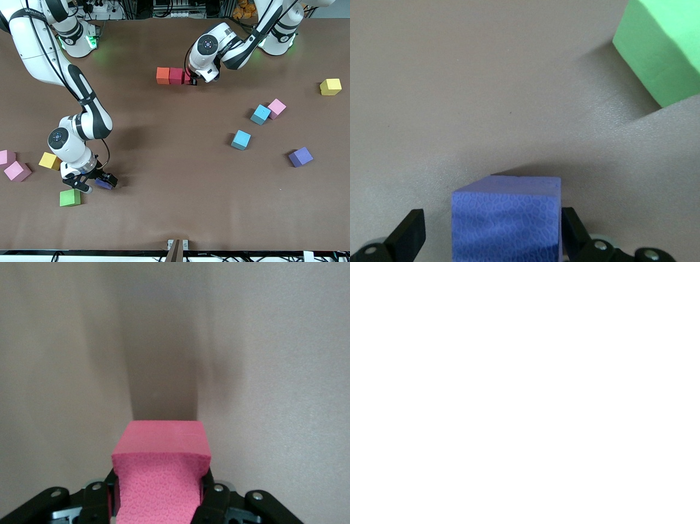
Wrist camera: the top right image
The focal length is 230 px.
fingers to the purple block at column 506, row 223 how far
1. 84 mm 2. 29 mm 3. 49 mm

3

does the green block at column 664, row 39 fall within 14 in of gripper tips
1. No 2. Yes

2

